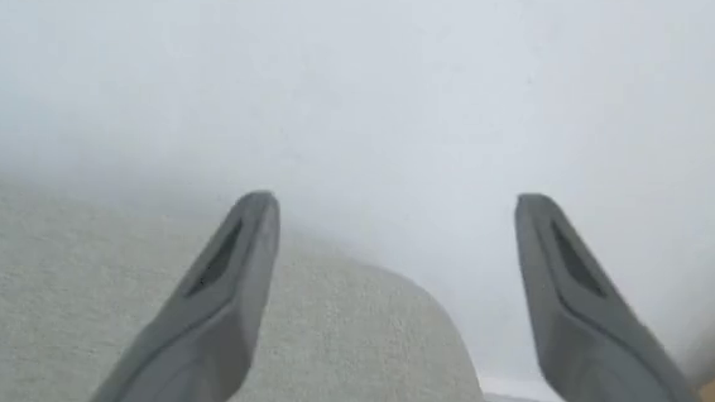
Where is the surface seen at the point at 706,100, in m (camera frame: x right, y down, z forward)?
(0.275, -0.079, 0.469)

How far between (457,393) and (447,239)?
16.2 centimetres

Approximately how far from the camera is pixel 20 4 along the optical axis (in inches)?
17.18

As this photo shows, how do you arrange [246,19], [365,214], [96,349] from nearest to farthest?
[96,349]
[246,19]
[365,214]

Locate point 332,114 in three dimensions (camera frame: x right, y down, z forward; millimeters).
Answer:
(-18, -67, 479)

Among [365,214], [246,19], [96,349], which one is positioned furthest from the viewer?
[365,214]

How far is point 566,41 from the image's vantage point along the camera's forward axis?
0.444m

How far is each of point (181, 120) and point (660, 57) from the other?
36.6cm

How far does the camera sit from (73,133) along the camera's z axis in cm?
49.3

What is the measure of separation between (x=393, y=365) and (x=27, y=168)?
1.083ft

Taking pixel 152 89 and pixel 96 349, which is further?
pixel 152 89

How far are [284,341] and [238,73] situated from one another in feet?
0.649

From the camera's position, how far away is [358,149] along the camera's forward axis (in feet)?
1.633

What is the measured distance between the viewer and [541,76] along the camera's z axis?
459mm

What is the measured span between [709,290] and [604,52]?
11.42 inches

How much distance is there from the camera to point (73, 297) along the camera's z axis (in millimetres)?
363

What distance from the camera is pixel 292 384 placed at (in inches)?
14.49

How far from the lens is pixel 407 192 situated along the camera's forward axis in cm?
52.0

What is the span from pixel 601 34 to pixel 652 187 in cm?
15.2

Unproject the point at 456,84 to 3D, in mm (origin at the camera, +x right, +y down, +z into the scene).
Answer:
(75, -89, 464)

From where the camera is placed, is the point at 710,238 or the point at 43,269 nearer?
the point at 43,269

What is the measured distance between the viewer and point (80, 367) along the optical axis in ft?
1.076

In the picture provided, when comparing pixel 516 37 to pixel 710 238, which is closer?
pixel 516 37
